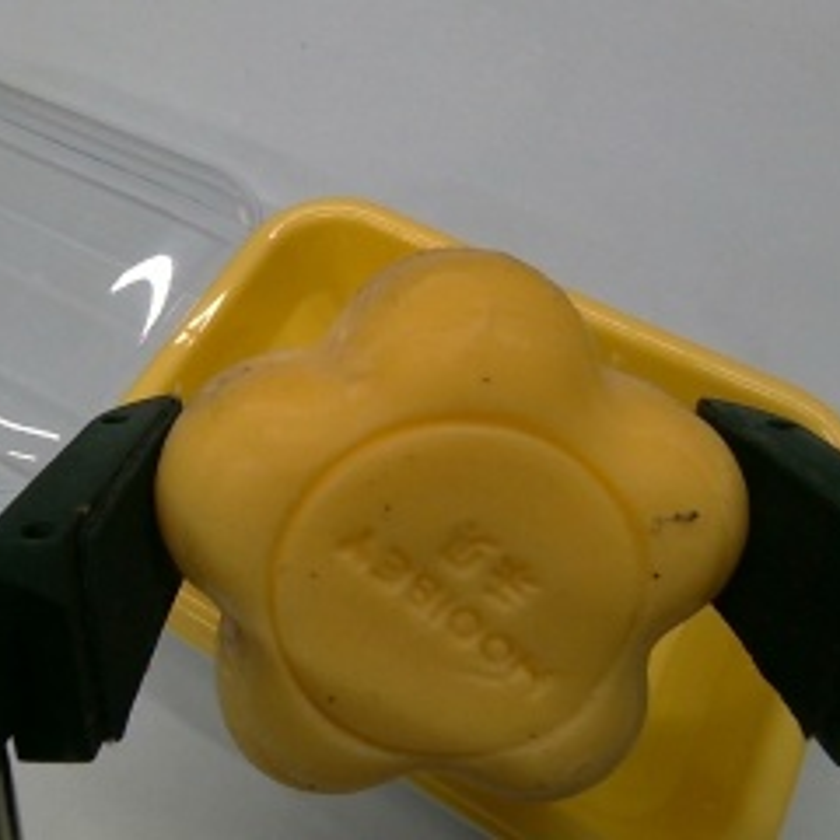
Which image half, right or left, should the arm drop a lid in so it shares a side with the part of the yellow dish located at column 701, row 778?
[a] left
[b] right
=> b
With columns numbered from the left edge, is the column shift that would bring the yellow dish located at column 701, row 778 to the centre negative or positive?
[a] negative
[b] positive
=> a
